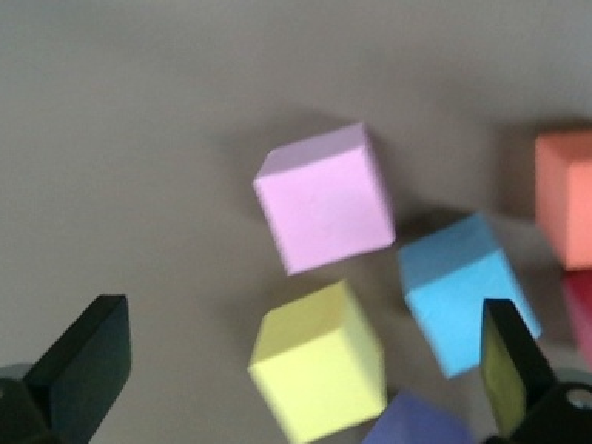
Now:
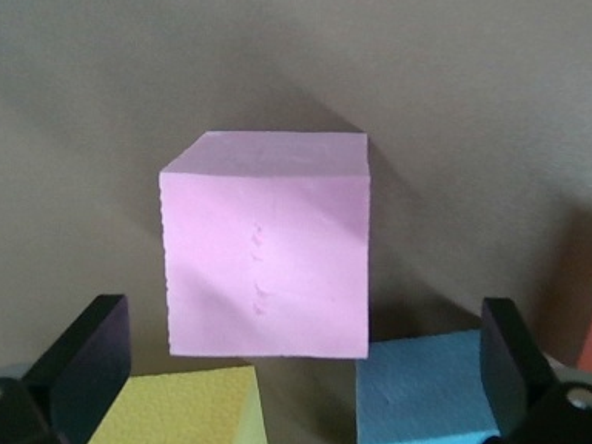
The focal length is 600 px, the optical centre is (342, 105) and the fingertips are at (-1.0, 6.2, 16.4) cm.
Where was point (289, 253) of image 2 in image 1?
[332, 201]
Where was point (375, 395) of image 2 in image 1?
[412, 268]
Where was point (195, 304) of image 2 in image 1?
[292, 244]
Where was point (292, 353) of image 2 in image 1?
[351, 253]
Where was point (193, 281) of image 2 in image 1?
[287, 232]
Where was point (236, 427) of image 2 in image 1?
[340, 315]
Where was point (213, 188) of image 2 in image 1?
[283, 180]
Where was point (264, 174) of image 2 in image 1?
[307, 164]
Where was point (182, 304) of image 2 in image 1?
[286, 245]
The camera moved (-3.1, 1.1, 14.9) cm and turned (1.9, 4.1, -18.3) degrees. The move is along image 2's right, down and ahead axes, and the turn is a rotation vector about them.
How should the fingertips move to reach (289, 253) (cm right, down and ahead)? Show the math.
Match in image 1: (332, 201)
Lens distortion: small
Corrected for the turn = (332, 201) rotated by (-1.9, -4.1, 18.3) degrees = (256, 207)
Shift in y = 207 - 253 = -46 px
Pixels from centre = 207 - 105 = 102 px
Depth = (focal length * move down - pixels from centre * move ahead) / shift = (600 * 1.1 - 102 * 14.9) / (-46) = (660 - 1519.8) / (-46) = -859.8 / (-46) = 18.7 cm
Right of the camera = (x - centre x) * depth / focal length = (289 - 342) * 18.7 / 600 = -1.7 cm
Down from the camera = (y - centre y) * depth / focal length = (253 - 105) * 18.7 / 600 = 4.6 cm
Offset = (right, down, depth) - fingertips = (-1.7, 4.6, 18.7) - (-1.0, 6.2, 16.4) = (-0.7, -1.6, 2.3) cm
Would the fingertips close on that exact spot? no
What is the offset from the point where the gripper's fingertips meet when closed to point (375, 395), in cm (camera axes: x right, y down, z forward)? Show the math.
Match in image 1: (412, 268)
Lens distortion: small
Corrected for the turn = (412, 268) rotated by (-1.9, -4.1, 18.3) degrees = (312, 296)
Shift in y = 296 - 395 = -99 px
Pixels from centre = 296 - 105 = 191 px
Depth = (focal length * move down - pixels from centre * move ahead) / shift = (600 * 1.1 - 191 * 14.9) / (-99) = (660 - 2845.9) / (-99) = -2185.9 / (-99) = 22.1 cm
Right of the camera = (x - centre x) * depth / focal length = (375 - 342) * 22.1 / 600 = 1.2 cm
Down from the camera = (y - centre y) * depth / focal length = (395 - 105) * 22.1 / 600 = 10.7 cm
Offset = (right, down, depth) - fingertips = (1.2, 10.7, 22.1) - (-1.0, 6.2, 16.4) = (2.2, 4.5, 5.7) cm
Would the fingertips close on that exact spot? no
